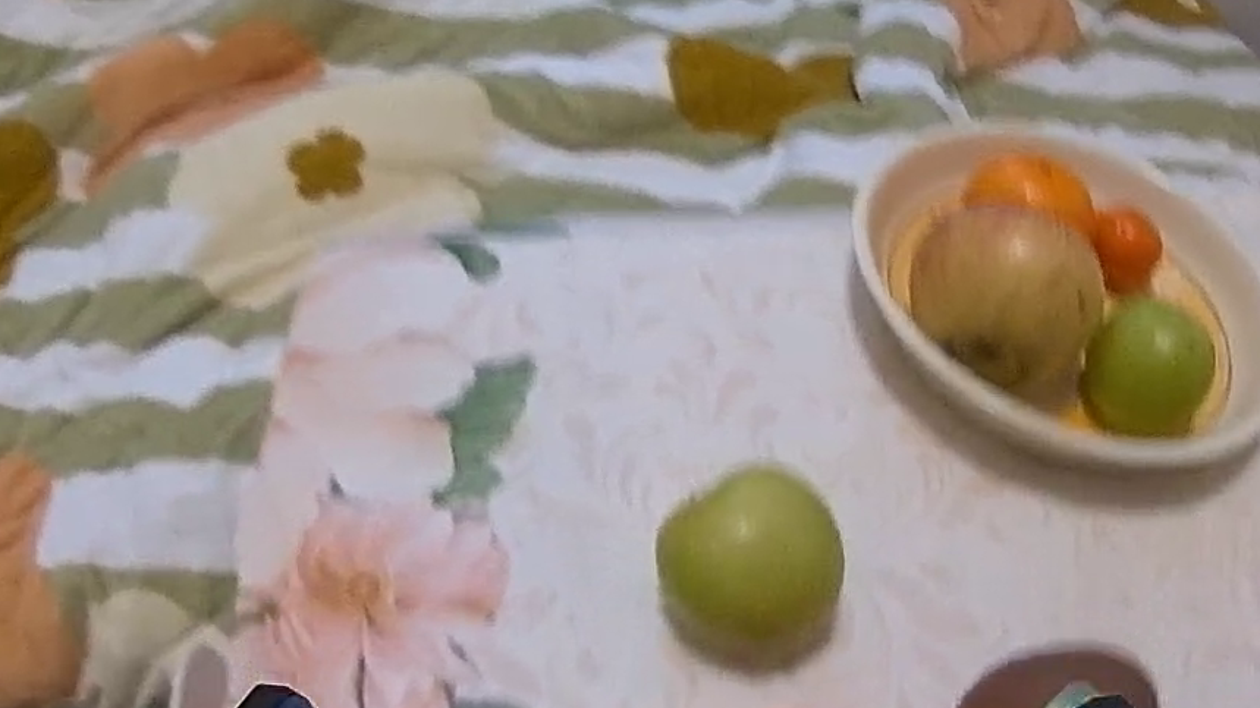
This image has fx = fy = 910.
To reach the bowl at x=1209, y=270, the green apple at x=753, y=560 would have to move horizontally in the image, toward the right.
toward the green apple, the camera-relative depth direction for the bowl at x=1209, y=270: closer
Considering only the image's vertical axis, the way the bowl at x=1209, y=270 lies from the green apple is up.
